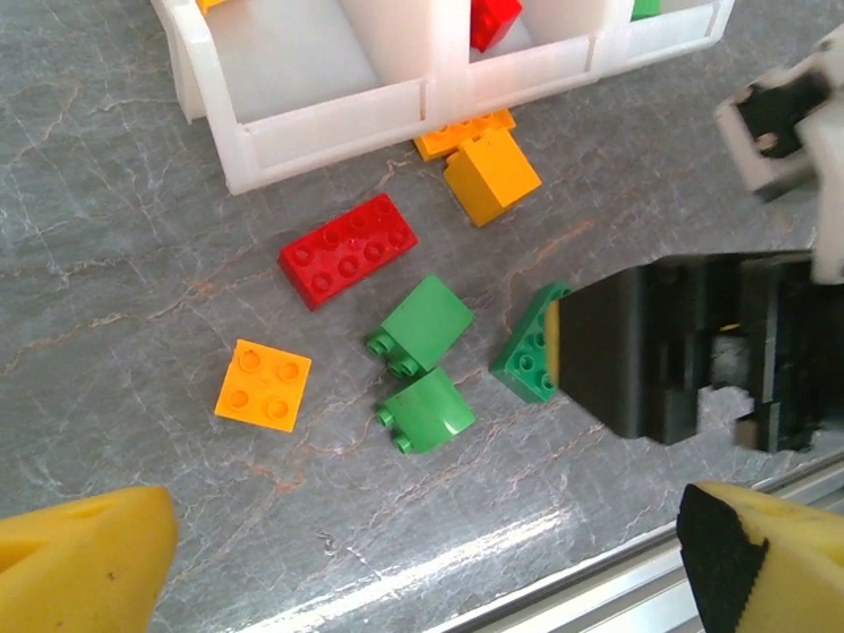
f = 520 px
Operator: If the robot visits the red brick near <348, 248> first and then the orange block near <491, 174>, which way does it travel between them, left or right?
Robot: Right.
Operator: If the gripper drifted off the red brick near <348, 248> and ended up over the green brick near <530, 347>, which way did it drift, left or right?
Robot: Right.
